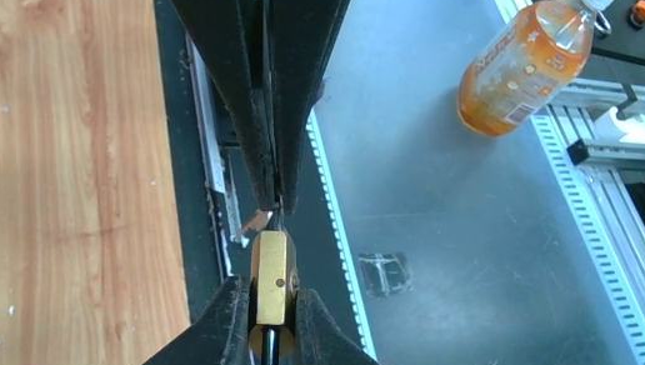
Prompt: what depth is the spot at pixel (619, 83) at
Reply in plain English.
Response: Around 87.8 cm.

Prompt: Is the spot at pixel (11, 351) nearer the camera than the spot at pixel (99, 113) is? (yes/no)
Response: yes

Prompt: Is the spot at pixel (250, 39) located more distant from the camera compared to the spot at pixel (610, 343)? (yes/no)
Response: no

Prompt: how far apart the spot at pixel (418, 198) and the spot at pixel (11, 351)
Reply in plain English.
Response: The distance is about 43.0 cm.

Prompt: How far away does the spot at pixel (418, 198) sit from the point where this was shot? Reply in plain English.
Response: Roughly 61.7 cm from the viewpoint.

